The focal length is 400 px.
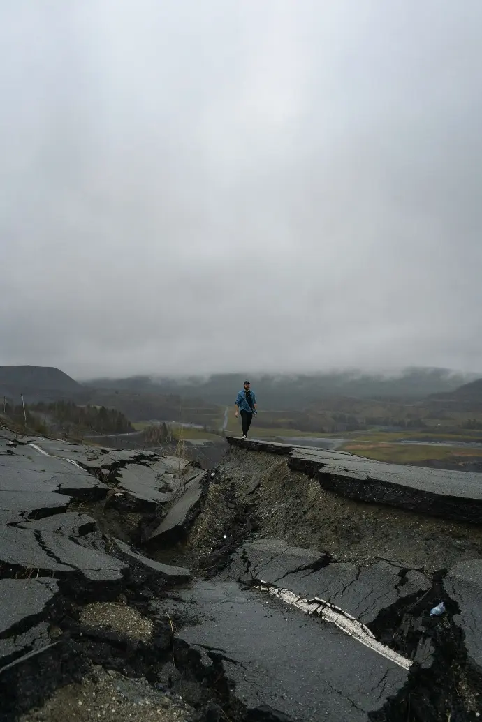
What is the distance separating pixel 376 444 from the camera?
34656 mm

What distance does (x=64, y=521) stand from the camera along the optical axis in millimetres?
5859

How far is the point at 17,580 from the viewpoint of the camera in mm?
3742

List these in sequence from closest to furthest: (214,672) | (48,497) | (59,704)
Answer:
(59,704) → (214,672) → (48,497)

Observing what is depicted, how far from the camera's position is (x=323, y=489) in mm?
7242

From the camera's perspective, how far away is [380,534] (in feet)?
18.7

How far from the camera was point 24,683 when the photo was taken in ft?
8.36

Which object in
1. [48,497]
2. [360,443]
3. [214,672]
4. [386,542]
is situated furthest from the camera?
[360,443]

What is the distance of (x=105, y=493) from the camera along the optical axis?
26.3 feet

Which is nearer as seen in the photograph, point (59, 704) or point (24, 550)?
point (59, 704)

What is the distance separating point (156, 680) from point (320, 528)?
12.6 ft

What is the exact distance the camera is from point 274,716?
281 cm

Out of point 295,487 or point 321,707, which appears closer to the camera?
point 321,707

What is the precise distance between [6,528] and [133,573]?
195cm

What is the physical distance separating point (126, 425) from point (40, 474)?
46.5 m

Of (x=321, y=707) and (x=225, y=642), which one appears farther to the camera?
(x=225, y=642)

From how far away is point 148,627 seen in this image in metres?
3.63

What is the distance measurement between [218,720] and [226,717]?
9 centimetres

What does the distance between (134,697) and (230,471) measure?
838 cm

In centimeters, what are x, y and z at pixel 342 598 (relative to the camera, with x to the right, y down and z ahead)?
(114, 268, 446)

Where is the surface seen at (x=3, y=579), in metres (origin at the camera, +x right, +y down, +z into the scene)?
(-2.26, 2.08, 3.78)

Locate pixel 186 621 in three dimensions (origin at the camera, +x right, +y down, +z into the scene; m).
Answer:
(-0.54, 2.58, 3.92)

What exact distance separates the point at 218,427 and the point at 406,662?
153 feet
